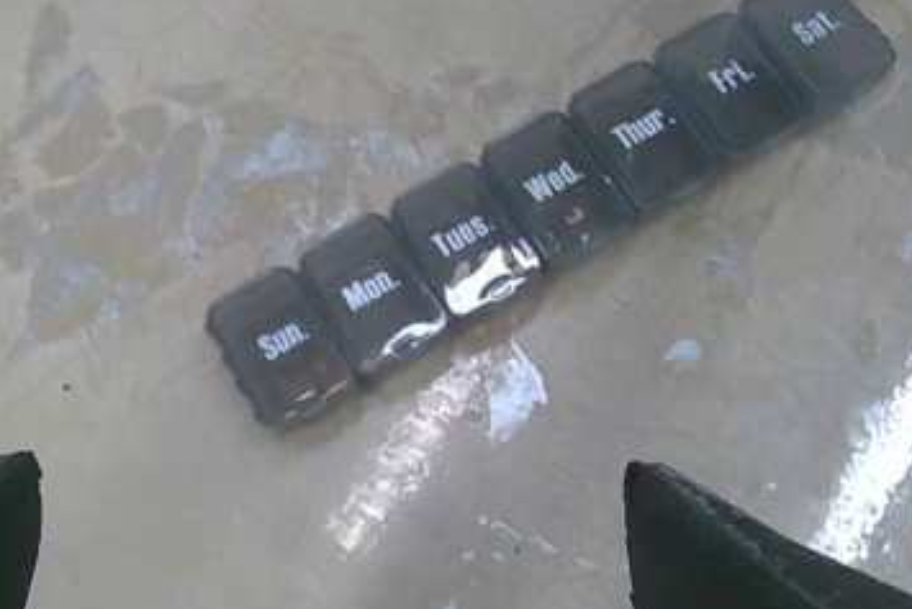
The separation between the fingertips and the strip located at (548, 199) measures 14.2 cm.
